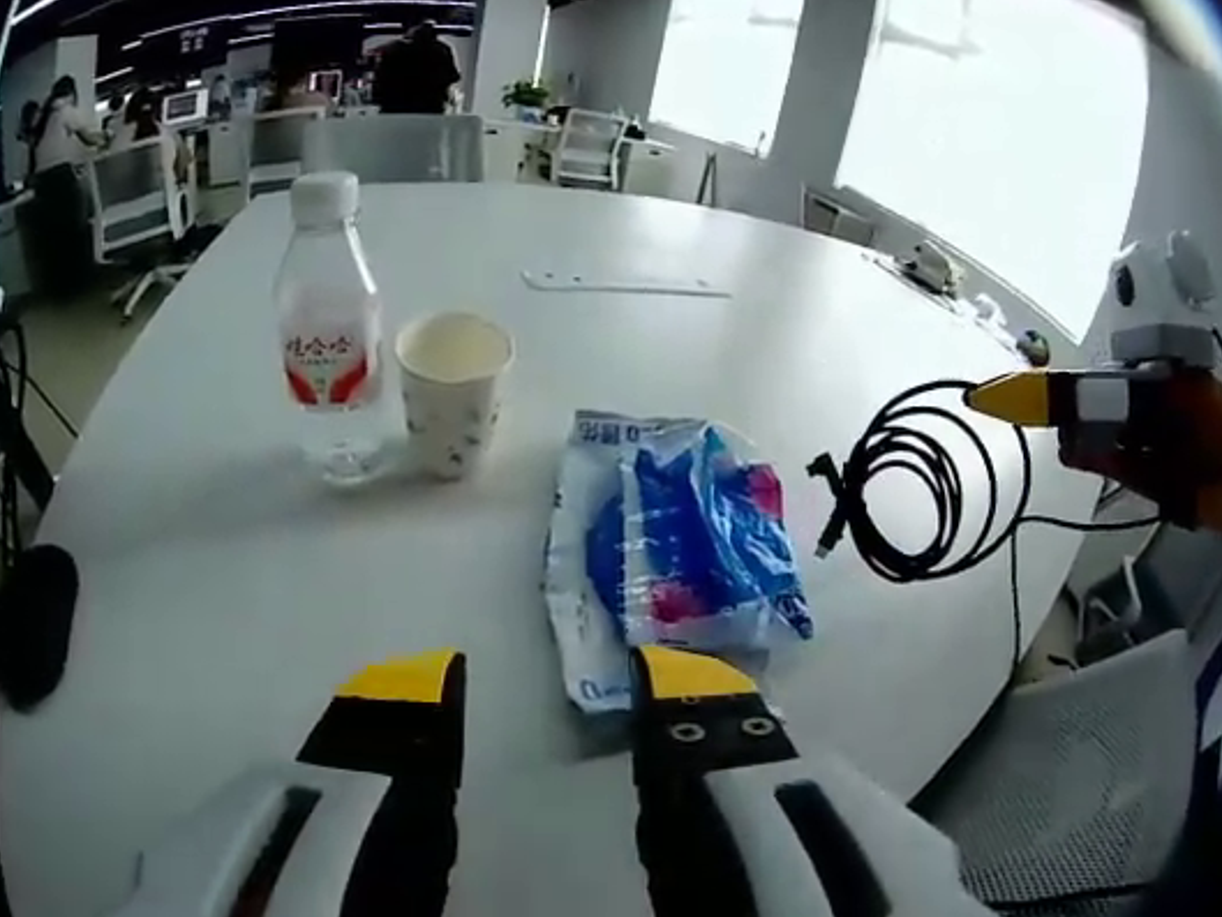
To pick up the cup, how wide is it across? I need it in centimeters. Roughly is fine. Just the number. 5
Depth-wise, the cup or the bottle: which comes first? bottle
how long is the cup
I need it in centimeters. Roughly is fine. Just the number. 10
